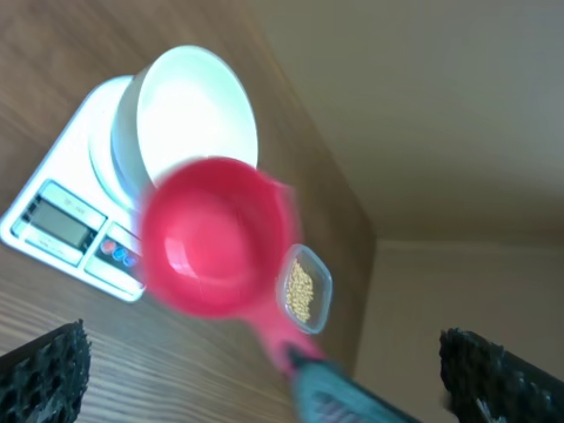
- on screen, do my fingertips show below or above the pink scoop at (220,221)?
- below
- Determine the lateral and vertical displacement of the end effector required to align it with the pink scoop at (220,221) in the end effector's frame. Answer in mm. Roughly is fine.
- left: 32 mm, down: 33 mm
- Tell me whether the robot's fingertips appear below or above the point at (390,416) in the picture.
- above
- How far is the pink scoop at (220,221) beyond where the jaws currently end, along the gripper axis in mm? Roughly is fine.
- approximately 131 mm
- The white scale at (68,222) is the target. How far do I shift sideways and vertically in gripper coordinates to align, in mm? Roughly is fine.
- left: 183 mm, down: 84 mm
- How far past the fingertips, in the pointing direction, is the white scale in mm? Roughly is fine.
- approximately 227 mm
